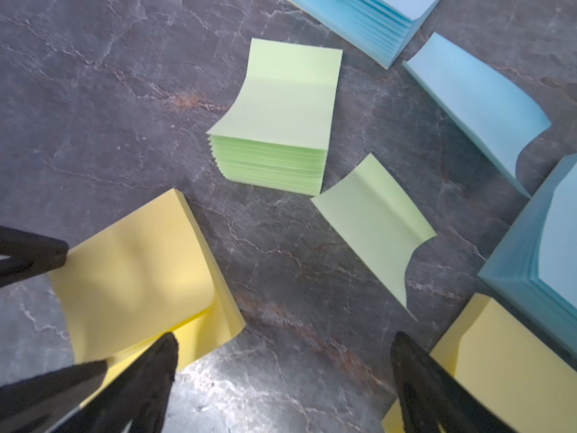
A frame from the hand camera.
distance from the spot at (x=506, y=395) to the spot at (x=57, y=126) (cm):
27
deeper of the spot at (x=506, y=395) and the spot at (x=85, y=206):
spot at (x=85, y=206)
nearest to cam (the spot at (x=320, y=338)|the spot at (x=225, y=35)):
spot at (x=320, y=338)
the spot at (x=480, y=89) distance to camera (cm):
13
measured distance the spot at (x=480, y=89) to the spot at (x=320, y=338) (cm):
15
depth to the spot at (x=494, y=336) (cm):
11
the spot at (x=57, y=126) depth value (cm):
14
